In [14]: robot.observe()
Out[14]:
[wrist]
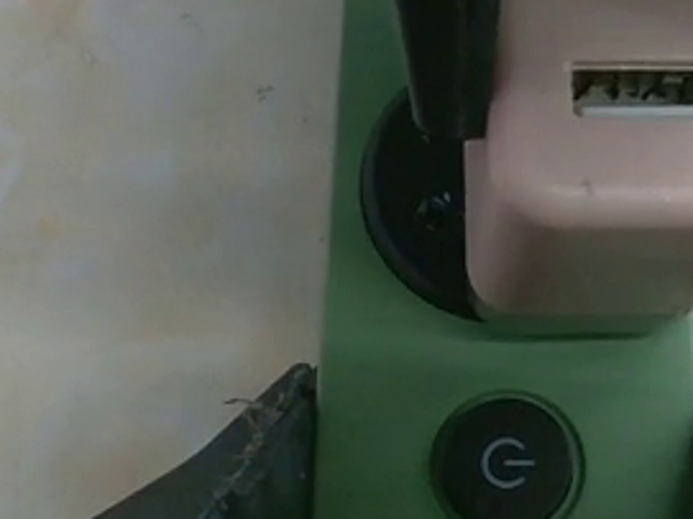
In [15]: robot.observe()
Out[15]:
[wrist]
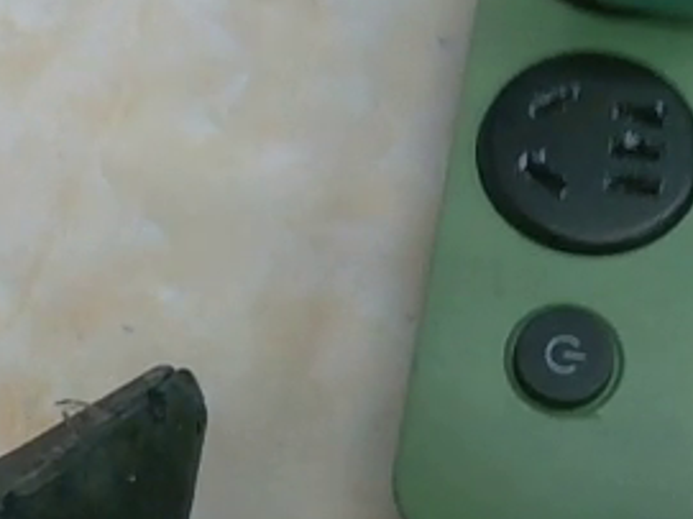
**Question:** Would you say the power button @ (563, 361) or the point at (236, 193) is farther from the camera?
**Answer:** The point at (236, 193)

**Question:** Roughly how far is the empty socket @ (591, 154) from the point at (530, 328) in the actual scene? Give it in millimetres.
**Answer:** 31mm

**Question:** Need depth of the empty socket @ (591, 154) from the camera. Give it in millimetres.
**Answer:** 172mm

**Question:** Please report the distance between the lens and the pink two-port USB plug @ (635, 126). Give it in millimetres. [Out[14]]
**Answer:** 84mm

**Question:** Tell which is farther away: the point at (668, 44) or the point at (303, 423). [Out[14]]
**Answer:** The point at (303, 423)

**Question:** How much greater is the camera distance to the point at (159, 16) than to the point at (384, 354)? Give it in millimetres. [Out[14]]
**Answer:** 57mm

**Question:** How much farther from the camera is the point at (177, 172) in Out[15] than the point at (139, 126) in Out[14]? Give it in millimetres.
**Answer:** 36mm

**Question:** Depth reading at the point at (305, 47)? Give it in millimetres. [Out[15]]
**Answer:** 224mm

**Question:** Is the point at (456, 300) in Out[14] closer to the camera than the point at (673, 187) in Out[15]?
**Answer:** Yes

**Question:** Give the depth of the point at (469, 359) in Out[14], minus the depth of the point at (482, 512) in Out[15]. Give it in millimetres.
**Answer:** -28mm

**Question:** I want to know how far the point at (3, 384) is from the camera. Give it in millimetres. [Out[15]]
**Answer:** 205mm

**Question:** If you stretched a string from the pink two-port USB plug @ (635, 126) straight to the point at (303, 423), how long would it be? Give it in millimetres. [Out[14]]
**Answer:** 59mm

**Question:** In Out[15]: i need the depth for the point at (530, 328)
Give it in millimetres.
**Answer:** 164mm

